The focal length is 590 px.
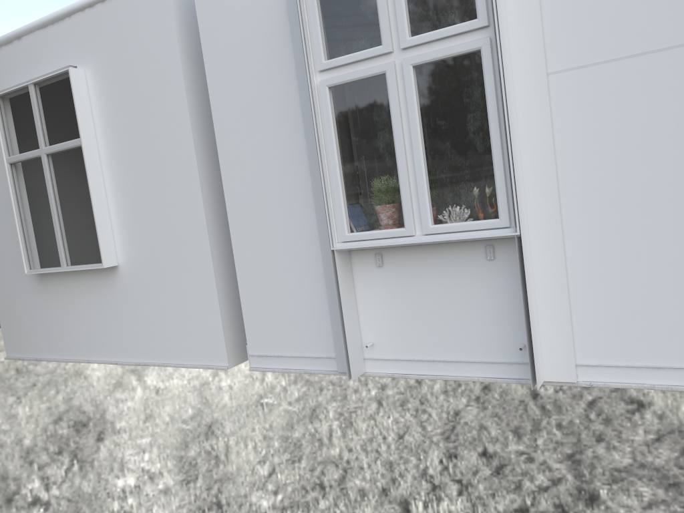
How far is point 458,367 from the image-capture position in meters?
3.34

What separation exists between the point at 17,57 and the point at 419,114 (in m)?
3.71

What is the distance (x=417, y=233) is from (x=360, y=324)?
742 millimetres

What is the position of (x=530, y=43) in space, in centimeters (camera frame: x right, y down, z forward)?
(91, -102, 287)

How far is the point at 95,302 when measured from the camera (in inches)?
193

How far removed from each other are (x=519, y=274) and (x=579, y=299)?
0.32 m

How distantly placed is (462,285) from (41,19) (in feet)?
12.9

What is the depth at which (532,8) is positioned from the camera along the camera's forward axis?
2.84 meters

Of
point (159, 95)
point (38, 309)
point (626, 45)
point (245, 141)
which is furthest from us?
point (38, 309)

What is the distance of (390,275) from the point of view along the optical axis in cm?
347

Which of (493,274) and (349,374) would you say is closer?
(493,274)

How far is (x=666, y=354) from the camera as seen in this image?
2.80 meters

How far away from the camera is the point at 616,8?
268 centimetres

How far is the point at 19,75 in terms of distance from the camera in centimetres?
494

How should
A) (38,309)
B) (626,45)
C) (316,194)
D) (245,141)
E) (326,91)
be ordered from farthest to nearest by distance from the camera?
(38,309), (245,141), (316,194), (326,91), (626,45)

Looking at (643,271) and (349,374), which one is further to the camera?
(349,374)

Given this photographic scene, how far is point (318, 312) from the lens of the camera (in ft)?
12.4

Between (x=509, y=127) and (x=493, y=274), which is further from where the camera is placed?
(x=493, y=274)

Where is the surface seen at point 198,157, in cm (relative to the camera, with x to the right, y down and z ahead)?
(-100, -67, 412)

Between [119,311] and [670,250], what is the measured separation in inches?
153

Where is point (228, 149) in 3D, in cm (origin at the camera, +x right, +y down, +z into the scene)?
(-75, -70, 394)

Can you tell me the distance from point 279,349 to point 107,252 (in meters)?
1.67

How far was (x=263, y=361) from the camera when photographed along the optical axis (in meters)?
4.07
